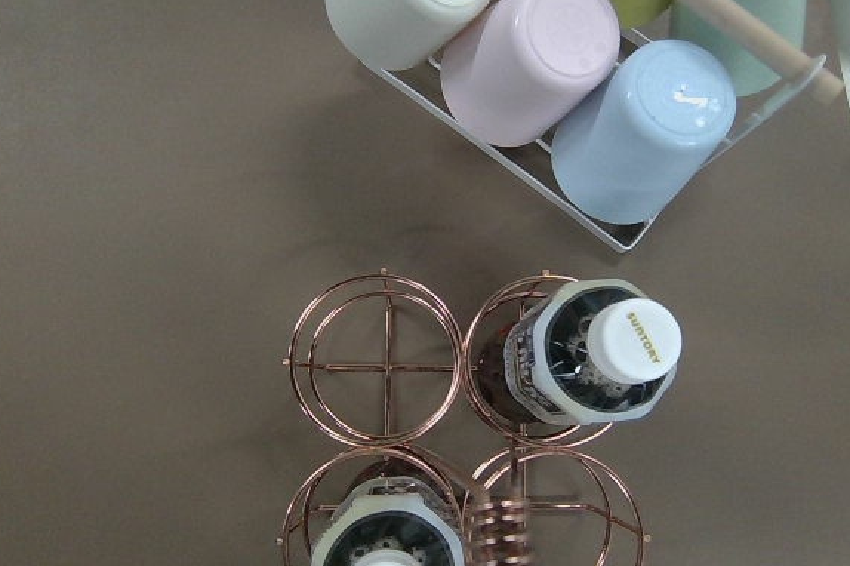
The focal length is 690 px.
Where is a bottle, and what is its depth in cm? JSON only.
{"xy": [591, 356], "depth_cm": 30.2}
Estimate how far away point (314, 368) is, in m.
0.45
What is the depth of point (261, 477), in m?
0.45
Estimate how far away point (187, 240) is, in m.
0.46
